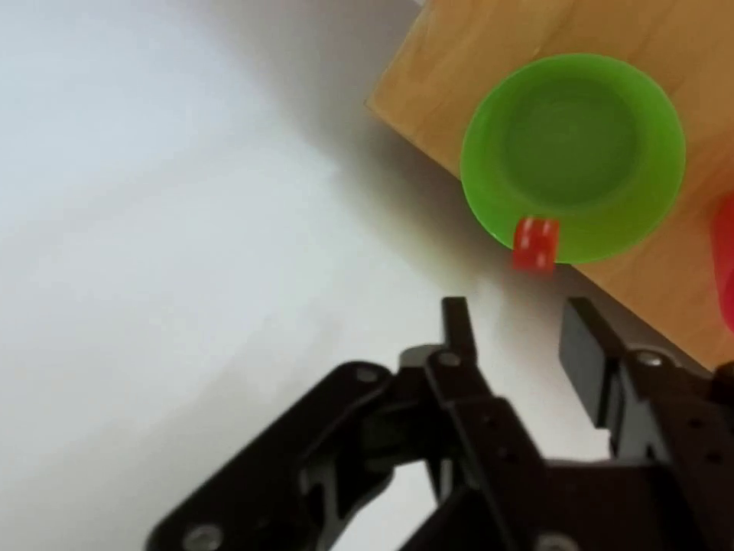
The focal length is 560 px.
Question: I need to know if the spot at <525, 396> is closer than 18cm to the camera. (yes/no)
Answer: No.

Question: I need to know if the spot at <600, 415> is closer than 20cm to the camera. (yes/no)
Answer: Yes.

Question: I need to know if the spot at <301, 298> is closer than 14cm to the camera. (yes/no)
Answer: No.

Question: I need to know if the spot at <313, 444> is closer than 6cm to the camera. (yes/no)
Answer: No.

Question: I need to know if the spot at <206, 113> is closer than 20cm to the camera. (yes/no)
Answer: No.

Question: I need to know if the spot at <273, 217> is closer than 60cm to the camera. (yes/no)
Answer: Yes.

